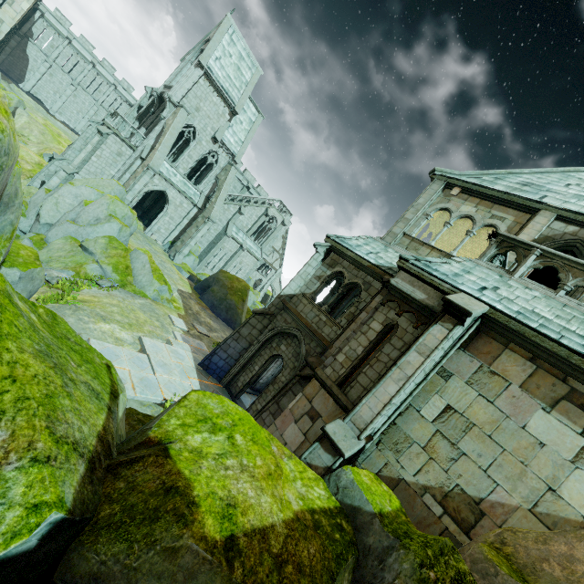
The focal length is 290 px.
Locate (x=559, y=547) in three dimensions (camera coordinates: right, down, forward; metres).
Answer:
(3.73, 3.55, 4.06)

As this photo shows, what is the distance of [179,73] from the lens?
28156 mm

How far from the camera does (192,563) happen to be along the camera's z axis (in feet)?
6.27

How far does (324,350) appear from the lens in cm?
1130

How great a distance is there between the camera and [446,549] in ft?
10.5

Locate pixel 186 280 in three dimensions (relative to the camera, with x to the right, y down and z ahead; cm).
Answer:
(-970, -105, 2688)

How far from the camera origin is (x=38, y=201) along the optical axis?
22484mm

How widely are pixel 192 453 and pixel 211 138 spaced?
33059mm

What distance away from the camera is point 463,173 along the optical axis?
13469 mm

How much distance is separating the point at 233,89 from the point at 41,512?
34.8 m

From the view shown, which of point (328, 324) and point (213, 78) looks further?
point (213, 78)

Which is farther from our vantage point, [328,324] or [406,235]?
[406,235]

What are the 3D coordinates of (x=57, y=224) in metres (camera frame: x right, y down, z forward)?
(-16.26, -4.72, 20.28)

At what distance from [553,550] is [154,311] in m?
16.0

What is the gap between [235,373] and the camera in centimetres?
1343

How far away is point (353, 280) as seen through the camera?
40.3 feet

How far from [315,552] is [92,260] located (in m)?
19.1

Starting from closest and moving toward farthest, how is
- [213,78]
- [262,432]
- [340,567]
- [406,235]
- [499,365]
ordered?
1. [340,567]
2. [262,432]
3. [499,365]
4. [406,235]
5. [213,78]

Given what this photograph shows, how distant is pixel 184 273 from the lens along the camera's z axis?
27484 mm

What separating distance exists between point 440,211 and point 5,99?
13.9m

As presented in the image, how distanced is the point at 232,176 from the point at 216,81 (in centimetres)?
836

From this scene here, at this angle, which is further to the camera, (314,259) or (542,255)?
(314,259)

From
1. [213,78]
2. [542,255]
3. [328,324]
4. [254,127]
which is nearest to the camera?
[542,255]
